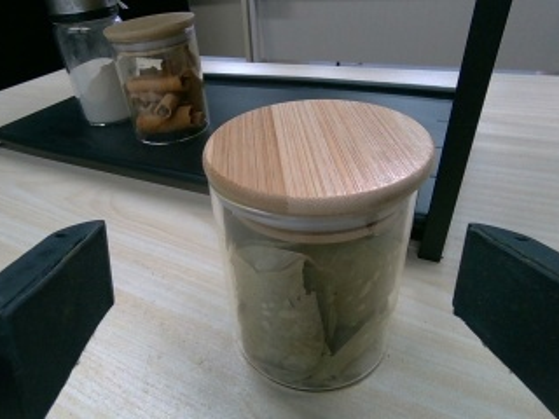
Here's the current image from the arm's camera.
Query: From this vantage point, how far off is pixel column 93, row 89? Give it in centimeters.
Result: About 31.8 centimeters
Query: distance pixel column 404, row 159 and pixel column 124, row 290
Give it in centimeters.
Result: About 14.1 centimeters
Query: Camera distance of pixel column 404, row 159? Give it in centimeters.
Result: About 11.2 centimeters
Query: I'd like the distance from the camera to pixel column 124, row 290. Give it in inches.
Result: About 7.1 inches
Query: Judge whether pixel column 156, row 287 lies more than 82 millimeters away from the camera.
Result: Yes
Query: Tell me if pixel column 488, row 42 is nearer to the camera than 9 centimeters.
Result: No
